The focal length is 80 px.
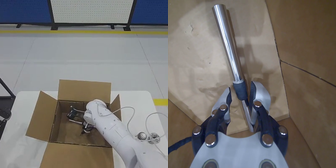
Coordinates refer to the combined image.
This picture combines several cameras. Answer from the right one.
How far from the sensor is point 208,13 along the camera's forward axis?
8.4 centimetres

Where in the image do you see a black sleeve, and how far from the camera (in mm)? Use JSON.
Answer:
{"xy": [240, 91], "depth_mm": 124}

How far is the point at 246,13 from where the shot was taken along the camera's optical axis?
91mm

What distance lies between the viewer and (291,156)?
0.473ft

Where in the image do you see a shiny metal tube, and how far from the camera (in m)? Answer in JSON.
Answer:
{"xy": [228, 47], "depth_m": 0.094}

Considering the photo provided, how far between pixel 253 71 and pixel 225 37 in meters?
0.066

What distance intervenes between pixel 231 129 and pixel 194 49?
7.74 inches

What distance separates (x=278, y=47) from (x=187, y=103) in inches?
7.80

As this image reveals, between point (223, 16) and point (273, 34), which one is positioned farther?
point (273, 34)

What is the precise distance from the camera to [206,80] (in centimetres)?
12.6

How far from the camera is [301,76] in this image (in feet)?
0.298

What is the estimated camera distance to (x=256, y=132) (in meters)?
0.073

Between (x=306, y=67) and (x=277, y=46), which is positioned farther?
(x=277, y=46)

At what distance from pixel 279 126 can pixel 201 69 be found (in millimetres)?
131

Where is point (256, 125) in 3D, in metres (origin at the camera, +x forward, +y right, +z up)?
(0.077, 0.004, -0.041)

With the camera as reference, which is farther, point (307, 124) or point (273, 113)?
point (273, 113)

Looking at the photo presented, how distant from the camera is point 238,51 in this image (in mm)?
112

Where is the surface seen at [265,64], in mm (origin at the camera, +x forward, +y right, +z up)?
(127, 21, 30)

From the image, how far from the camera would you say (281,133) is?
65 millimetres
